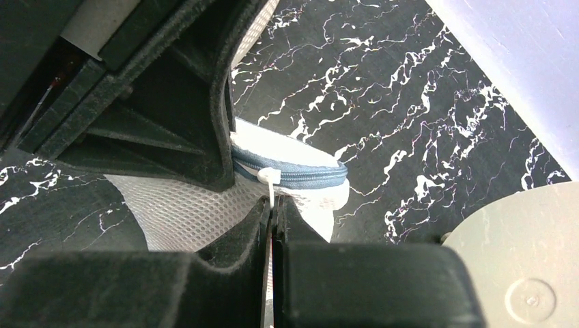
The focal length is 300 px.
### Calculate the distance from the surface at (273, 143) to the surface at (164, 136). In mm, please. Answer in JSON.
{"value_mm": 47}

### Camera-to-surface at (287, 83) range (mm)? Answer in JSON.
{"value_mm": 370}

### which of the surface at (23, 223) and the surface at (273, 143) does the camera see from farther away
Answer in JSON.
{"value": "surface at (23, 223)"}

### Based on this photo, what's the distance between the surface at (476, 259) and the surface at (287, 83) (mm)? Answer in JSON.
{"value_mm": 285}

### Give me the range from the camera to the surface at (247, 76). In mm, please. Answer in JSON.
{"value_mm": 352}

